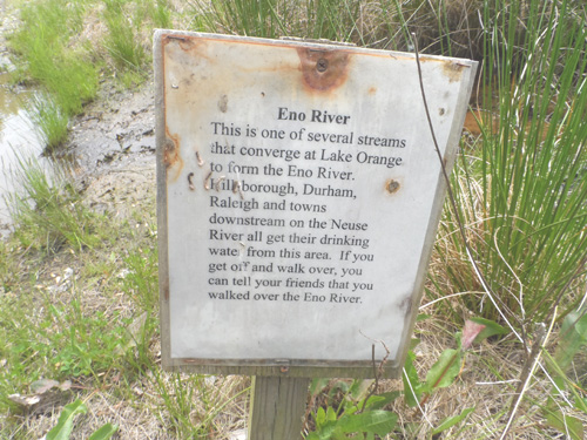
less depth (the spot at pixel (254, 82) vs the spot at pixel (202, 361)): spot at pixel (254, 82)
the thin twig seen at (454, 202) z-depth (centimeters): 50.1
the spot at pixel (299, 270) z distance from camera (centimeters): 44.6
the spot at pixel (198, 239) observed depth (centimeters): 43.1
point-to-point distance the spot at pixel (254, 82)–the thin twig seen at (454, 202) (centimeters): 21.7
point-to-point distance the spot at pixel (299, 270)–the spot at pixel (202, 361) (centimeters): 11.9
